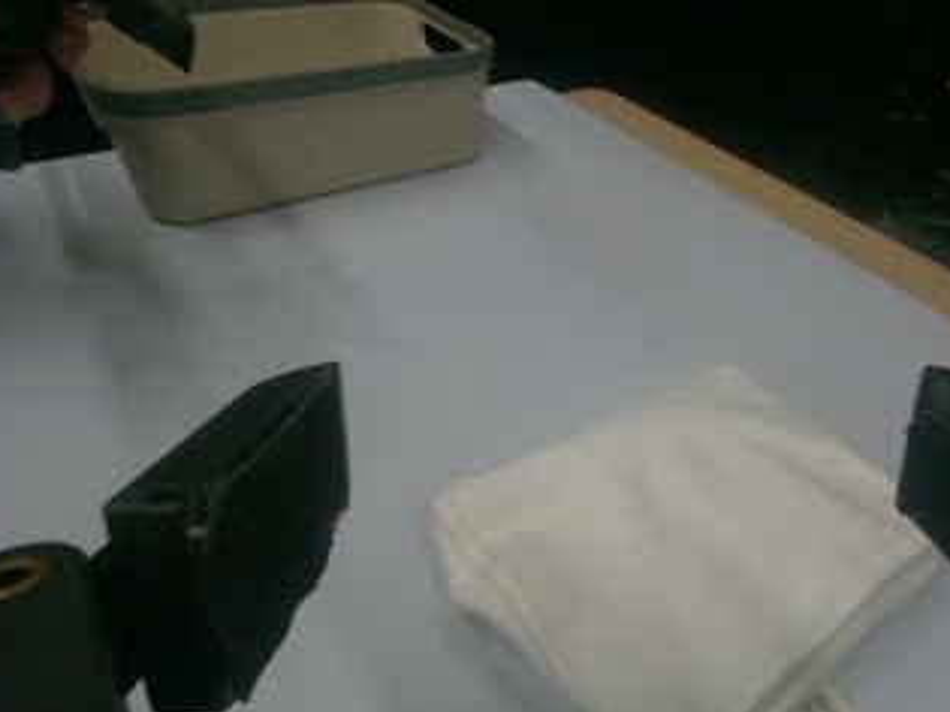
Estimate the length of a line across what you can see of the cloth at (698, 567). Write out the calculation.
True span ≈ 12.7 cm
Opposite edges: (569, 438), (818, 687)
Apparent span = √((818 − 569)² + (687 − 438)²) = 352 px
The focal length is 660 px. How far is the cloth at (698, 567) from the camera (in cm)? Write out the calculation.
Distance from the camera = focal length × true span ÷ apparent span = 660 × 12.7 ÷ 352 = 23.8 cm
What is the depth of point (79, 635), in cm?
5.0
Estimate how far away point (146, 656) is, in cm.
6.2
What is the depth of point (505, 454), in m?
0.305
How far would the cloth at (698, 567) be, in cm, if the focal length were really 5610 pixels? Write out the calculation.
Distance from the camera = focal length × true span ÷ apparent span = 5610 × 12.7 ÷ 352 = 202.4 cm
